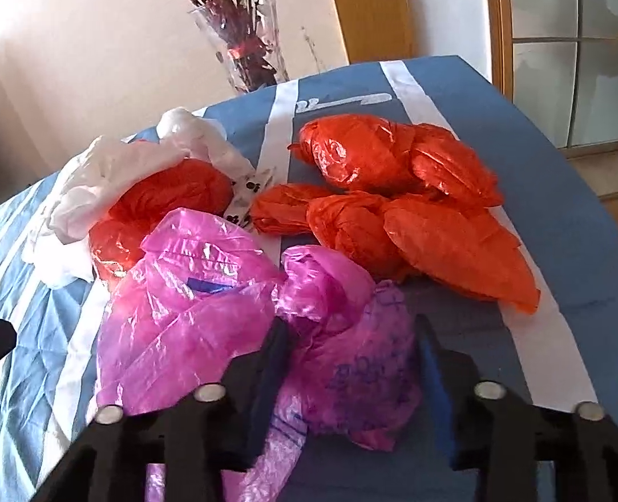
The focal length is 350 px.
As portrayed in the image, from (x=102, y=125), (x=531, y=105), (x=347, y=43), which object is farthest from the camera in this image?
(x=531, y=105)

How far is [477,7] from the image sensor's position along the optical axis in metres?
0.606

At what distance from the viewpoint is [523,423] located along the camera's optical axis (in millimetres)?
59

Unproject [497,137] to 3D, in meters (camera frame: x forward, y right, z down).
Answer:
(0.224, 0.138, -0.084)

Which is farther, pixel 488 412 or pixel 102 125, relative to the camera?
pixel 102 125

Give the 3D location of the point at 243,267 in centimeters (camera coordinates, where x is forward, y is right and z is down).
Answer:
(13.0, -2.4, 0.6)

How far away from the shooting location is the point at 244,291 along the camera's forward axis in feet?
0.408

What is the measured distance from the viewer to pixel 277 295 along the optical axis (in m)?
0.120

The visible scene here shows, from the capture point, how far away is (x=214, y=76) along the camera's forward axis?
77.1cm

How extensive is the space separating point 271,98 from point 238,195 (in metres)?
0.207

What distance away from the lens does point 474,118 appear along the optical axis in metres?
0.249

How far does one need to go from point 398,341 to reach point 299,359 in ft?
0.105

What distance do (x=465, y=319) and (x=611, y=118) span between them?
162.3cm

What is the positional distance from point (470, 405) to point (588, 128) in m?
1.617

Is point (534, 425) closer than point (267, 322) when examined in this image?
Yes

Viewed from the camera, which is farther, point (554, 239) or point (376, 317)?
point (554, 239)

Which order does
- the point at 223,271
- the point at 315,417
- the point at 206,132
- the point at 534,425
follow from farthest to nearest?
the point at 206,132 > the point at 223,271 > the point at 315,417 > the point at 534,425

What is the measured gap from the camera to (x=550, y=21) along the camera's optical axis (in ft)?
2.612

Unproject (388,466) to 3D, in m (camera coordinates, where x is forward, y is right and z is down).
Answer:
(0.109, 0.027, 0.079)

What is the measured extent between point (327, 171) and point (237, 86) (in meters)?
0.381

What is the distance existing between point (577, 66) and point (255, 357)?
4.836 ft

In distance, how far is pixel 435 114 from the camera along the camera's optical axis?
267 mm

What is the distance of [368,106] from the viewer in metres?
0.305
